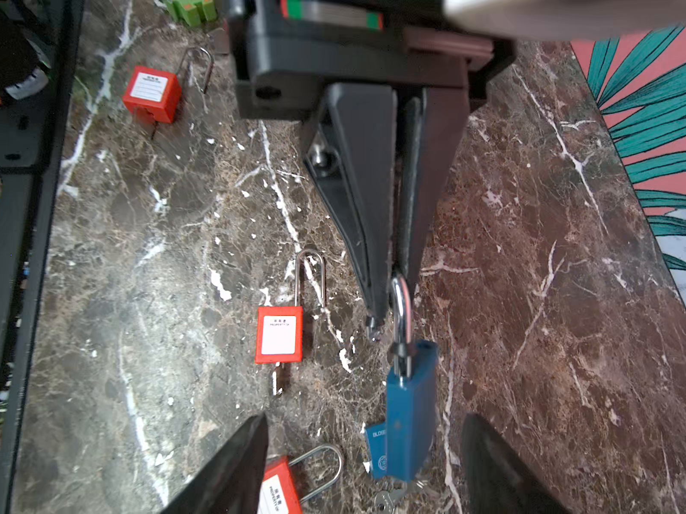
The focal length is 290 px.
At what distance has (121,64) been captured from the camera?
34.1cm

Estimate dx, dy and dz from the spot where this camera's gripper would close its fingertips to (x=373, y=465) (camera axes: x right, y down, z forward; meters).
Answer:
(0.021, 0.112, 0.147)

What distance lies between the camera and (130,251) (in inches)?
11.07

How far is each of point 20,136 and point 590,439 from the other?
62.4 cm

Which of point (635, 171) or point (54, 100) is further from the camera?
point (635, 171)

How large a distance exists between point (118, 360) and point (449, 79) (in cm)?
30.4

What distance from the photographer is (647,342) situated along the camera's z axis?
328mm

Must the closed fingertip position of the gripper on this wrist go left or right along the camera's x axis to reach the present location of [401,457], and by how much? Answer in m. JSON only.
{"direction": "right", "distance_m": 0.018}

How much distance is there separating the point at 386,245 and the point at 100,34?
437 mm

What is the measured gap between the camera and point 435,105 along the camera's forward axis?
97 mm

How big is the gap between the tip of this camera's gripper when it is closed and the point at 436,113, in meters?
0.102

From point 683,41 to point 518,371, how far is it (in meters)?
0.485

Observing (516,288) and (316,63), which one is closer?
(316,63)

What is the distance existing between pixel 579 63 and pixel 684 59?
6.22 inches

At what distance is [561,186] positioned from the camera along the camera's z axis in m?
0.384

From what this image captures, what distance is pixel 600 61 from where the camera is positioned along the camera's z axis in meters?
0.474

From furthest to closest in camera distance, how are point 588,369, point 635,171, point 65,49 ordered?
point 635,171 > point 65,49 > point 588,369

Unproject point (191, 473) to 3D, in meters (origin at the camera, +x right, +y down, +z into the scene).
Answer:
(-0.119, 0.161, 0.235)

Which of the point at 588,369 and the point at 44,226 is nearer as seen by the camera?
the point at 44,226

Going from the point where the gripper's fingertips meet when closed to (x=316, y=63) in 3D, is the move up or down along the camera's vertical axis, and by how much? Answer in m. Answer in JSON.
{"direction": "up", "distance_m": 0.104}

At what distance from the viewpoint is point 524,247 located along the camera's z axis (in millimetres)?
344

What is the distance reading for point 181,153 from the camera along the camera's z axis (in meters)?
0.319

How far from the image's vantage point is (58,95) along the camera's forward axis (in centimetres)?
32.0

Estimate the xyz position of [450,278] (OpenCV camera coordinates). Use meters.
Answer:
(0.121, 0.023, 0.317)

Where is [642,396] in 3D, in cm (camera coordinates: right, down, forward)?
(34.5, 15.1, 30.5)

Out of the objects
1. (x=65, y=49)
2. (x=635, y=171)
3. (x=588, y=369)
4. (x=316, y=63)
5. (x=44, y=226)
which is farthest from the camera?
(x=635, y=171)

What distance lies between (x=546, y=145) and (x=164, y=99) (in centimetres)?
48.4
